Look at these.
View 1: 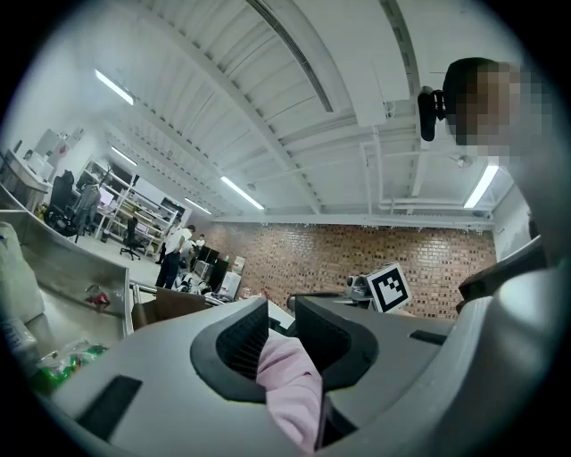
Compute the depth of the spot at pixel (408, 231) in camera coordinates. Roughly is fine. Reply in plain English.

The depth is 1.8 metres.

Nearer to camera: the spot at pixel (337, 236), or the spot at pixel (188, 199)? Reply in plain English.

Closer: the spot at pixel (337, 236)

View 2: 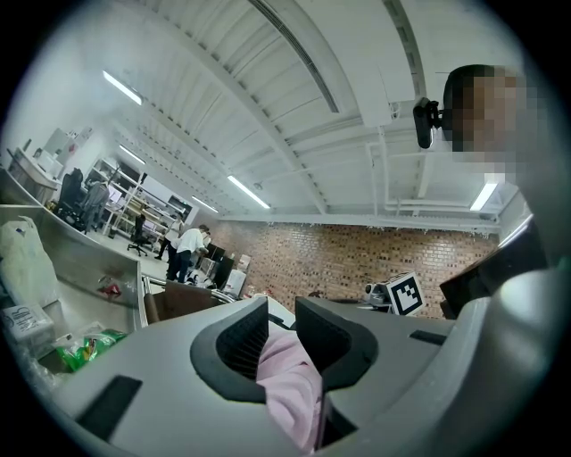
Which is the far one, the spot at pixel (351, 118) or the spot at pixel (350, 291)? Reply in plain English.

I'd go with the spot at pixel (350, 291).

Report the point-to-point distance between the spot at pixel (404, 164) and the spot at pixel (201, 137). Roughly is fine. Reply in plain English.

My estimate is 3.5 metres.

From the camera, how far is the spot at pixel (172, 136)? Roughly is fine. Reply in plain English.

The spot at pixel (172, 136) sits about 2.2 metres away.

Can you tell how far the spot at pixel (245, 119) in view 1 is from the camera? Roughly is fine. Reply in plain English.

I'd estimate 1.3 metres.

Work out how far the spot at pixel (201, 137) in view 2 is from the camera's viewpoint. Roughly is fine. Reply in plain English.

Somewhere near 2.1 metres.

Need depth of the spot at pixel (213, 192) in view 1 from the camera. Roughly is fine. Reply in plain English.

I'd estimate 4.1 metres.

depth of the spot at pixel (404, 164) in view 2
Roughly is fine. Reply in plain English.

That's 1.4 metres.

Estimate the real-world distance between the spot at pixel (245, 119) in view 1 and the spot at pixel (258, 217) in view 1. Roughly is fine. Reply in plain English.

They're about 3.0 metres apart.

